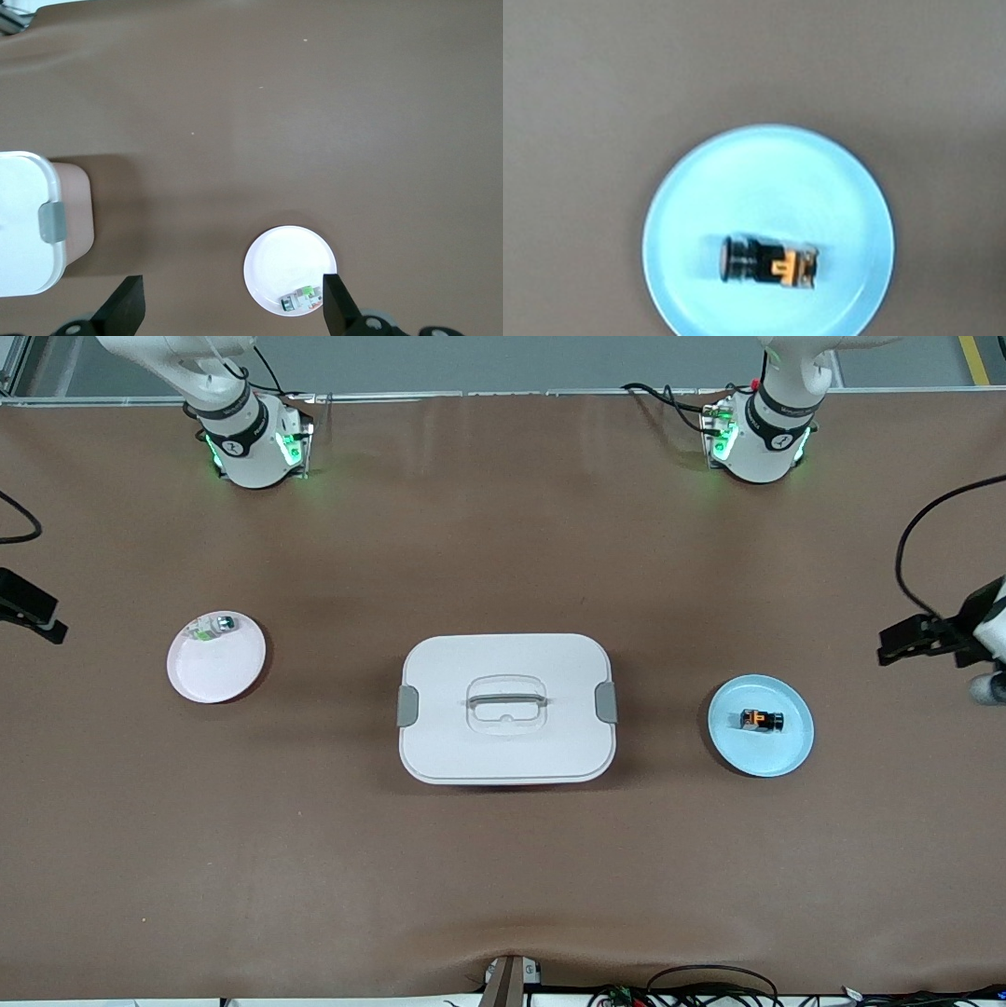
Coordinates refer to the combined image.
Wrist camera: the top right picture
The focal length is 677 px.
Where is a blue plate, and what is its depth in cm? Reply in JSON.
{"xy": [686, 302], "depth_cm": 52.0}
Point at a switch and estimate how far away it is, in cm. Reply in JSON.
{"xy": [768, 262], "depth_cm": 48.3}
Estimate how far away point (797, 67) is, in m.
0.49
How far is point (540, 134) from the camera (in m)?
0.50
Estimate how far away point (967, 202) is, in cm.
51.5
